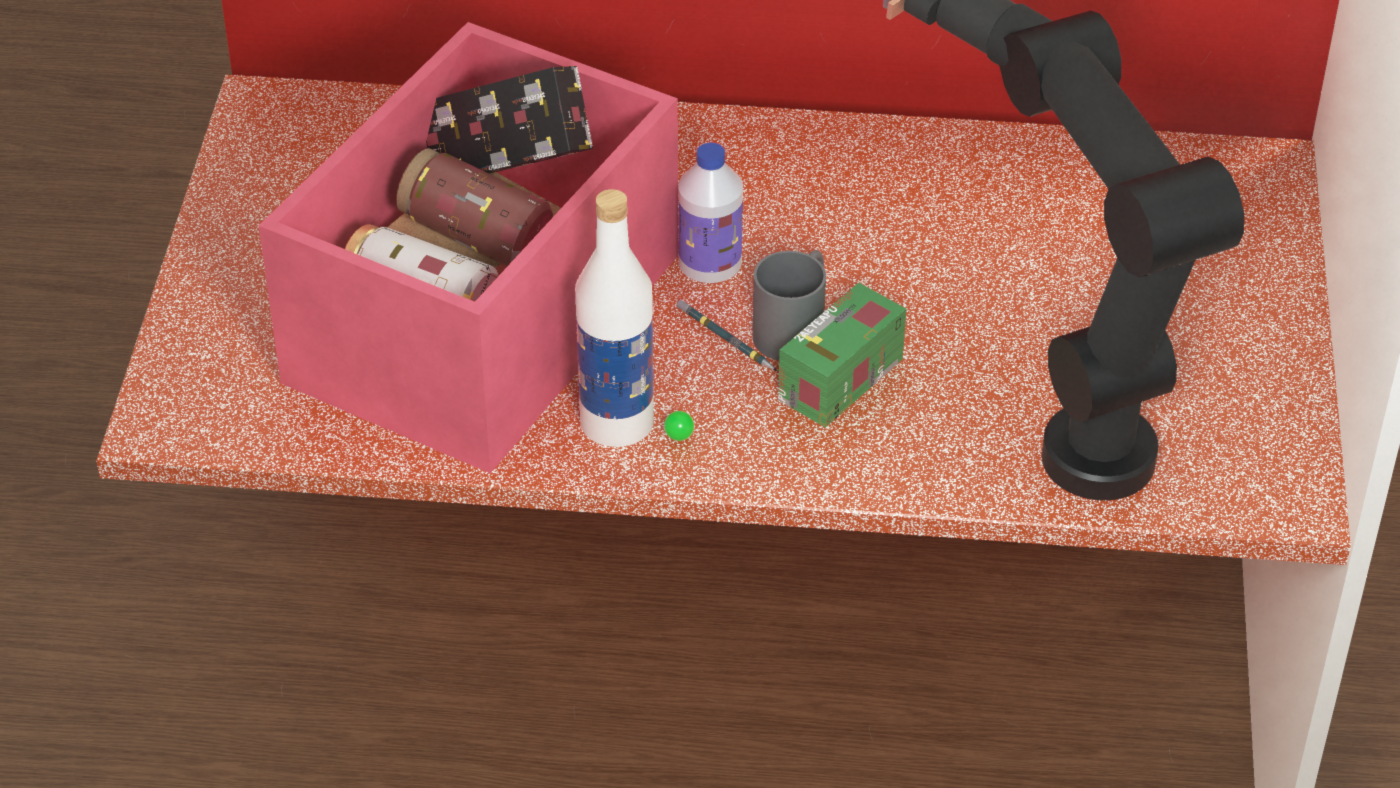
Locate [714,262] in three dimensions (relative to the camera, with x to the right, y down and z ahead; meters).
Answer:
(0.016, -0.142, 3.107)

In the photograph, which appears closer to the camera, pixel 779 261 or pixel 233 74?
pixel 779 261

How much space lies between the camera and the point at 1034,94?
9.665 ft

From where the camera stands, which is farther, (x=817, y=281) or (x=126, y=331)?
(x=126, y=331)

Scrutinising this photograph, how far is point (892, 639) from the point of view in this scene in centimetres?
359.2

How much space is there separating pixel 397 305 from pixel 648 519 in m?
0.97

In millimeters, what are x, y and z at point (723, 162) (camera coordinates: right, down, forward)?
(25, -244, 3044)

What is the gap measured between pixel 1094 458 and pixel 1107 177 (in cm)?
32.1

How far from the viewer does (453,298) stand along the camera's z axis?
2786mm

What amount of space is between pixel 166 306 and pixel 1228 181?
45.87 inches

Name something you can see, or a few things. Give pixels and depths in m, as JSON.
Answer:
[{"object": "pen", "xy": [724, 334], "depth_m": 3.058}]

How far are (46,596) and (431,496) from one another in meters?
0.91

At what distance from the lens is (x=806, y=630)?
360.2cm

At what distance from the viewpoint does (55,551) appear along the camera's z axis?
145.40 inches

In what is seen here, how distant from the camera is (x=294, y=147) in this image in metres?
3.29

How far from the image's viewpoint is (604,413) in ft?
9.58

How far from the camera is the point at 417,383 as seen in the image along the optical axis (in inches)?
113.81

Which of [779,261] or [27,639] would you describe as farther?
[27,639]
